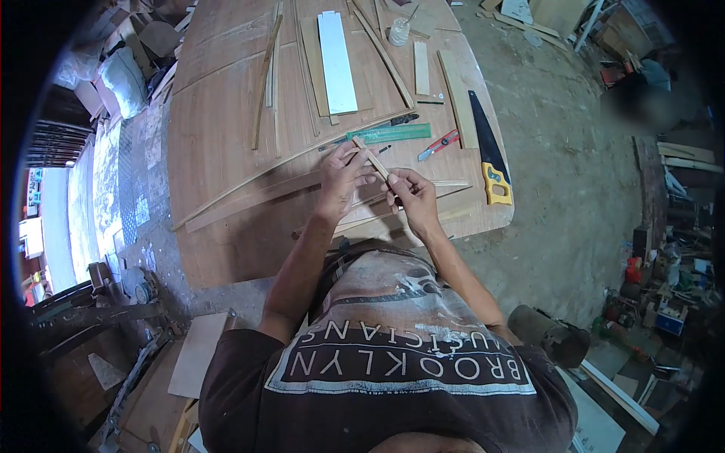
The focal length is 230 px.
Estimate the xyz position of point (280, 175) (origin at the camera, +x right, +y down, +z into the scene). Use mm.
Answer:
(-281, -175, 638)

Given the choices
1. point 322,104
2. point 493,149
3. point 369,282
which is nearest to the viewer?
point 369,282

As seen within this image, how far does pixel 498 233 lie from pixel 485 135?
107.5 centimetres

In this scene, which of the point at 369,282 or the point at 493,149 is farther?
the point at 493,149

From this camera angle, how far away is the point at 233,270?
2.140 feet

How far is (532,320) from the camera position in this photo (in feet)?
4.72

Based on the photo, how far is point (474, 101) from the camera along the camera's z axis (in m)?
0.65

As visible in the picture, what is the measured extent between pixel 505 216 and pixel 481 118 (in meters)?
0.35

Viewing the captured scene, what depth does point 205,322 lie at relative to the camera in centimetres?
125.8

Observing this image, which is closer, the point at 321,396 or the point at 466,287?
the point at 321,396

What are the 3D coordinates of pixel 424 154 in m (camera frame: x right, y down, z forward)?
(0.149, -0.242, 0.662)

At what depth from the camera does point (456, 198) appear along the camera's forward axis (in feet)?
2.22

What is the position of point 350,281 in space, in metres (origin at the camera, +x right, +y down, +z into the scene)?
(-0.037, 0.070, 0.343)

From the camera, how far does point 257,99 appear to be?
0.59 meters

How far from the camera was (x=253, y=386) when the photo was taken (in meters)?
0.16

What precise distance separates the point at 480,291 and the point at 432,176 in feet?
1.33

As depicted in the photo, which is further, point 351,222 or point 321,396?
point 351,222

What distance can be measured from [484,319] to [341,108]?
2.115ft

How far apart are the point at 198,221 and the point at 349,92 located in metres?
0.64

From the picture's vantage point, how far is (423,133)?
2.133 ft

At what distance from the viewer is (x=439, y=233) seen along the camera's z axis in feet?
1.29

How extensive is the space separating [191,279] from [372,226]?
0.68m

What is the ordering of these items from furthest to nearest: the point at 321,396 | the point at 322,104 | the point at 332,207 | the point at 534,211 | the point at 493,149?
the point at 534,211 > the point at 493,149 > the point at 322,104 > the point at 332,207 > the point at 321,396
